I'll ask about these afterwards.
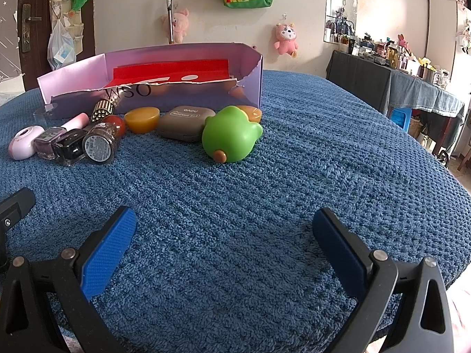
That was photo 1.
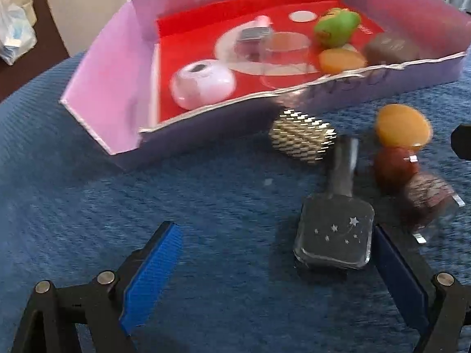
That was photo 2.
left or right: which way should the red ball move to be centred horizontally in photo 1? Right.
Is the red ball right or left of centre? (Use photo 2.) Right.
